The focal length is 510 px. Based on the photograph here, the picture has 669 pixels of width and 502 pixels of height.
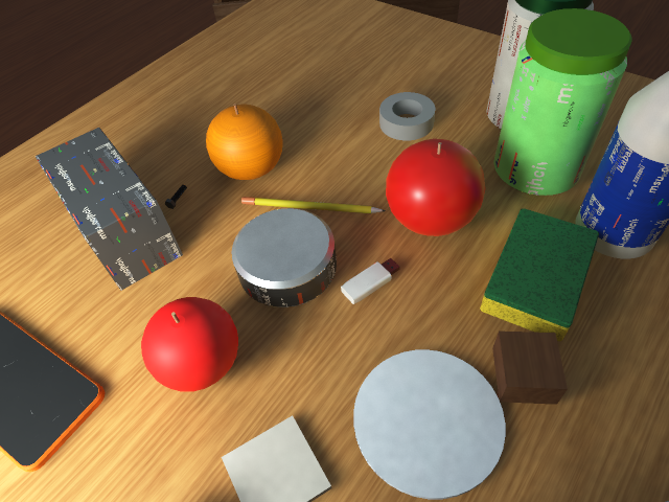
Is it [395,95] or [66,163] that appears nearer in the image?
[66,163]

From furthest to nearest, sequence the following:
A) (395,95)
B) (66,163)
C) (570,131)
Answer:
(395,95)
(66,163)
(570,131)

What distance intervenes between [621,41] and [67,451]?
49.7 centimetres

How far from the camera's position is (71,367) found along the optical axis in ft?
1.288

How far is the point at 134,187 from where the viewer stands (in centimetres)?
41.9

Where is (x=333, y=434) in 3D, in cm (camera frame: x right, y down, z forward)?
(0.0, 12.7, 35.6)

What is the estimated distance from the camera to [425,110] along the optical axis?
541mm

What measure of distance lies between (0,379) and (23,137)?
4.898ft

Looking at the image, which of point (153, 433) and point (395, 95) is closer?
point (153, 433)

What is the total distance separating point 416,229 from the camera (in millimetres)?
432

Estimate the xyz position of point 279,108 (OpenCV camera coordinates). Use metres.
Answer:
(-0.063, -0.164, 0.592)

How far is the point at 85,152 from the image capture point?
452mm

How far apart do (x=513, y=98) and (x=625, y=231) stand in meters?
0.140

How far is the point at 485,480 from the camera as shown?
0.331 meters

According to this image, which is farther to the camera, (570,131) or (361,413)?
(570,131)

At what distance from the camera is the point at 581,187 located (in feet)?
1.587

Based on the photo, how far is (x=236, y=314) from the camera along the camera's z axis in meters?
0.422

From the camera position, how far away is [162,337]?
343 millimetres

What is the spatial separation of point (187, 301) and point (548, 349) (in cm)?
25.4

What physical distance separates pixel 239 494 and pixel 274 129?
31.4 centimetres

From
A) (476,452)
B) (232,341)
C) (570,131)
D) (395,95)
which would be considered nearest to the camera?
(476,452)

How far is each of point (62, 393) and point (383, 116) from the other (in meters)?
0.387

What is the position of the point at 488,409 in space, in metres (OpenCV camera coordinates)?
(0.106, 0.109, 0.355)
